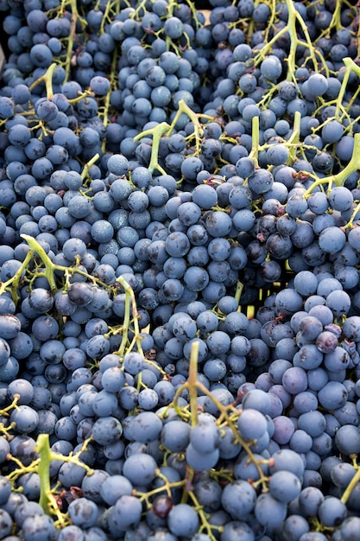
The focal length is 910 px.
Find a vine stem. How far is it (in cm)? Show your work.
Position in the image: (45, 474)
Endpoints: (41, 434), (48, 514)
Span in the image = √((48 − 41)² + (514 − 434)²) = 80 px
Real span ≈ 3.5 cm
Depth = focal length × real span ÷ span in the image = 910 × 3.5 ÷ 80 = 39.8 cm
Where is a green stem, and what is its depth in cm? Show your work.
Position in the image: (193, 383)
Endpoints: (193, 425), (194, 341)
Span in the image = √((194 − 193)² + (425 − 341)²) = 84 px
Real span ≈ 3.5 cm
Depth = focal length × real span ÷ span in the image = 910 × 3.5 ÷ 84 = 37.9 cm
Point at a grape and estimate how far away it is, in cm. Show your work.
Position in the image: (183, 520)
Endpoints: (175, 505), (191, 535)
Span in the image = √((191 − 175)² + (535 − 505)²) = 34 px
Real span ≈ 1.4 cm
Depth = focal length × real span ÷ span in the image = 910 × 1.4 ÷ 34 = 37.5 cm
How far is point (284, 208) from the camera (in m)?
0.48
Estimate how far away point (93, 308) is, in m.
0.47
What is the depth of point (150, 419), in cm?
40.6
